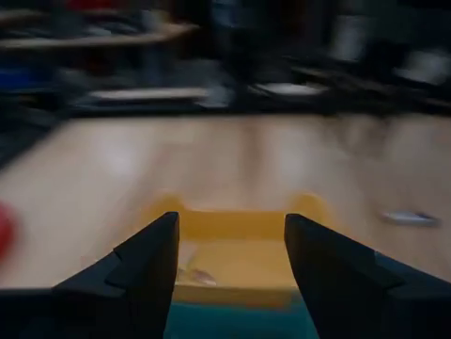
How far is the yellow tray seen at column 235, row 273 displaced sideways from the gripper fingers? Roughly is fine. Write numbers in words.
two centimetres to the right
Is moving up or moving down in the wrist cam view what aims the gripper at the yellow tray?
down
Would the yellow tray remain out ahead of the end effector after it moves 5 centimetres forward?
yep
